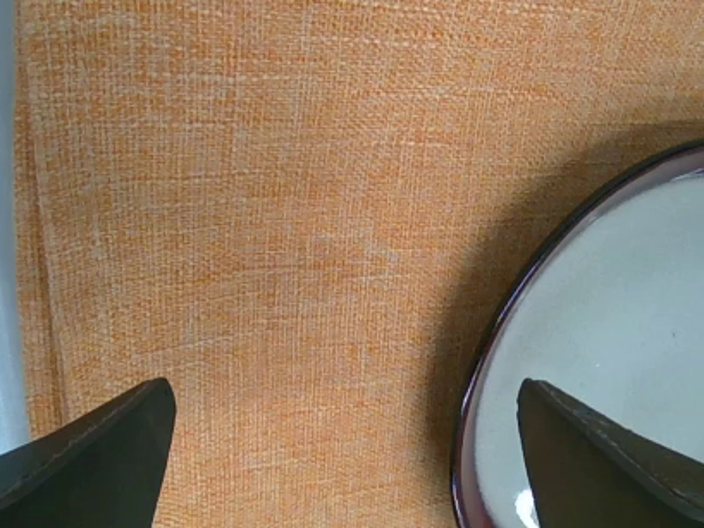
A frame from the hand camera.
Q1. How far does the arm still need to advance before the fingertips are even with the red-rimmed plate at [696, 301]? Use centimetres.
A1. Around 9.2 cm

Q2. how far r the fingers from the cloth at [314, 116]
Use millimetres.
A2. Around 80 mm

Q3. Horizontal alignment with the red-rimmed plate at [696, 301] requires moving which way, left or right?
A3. Right

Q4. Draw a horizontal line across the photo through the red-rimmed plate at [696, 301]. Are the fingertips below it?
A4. Yes

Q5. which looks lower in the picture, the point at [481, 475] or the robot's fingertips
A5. The point at [481, 475]

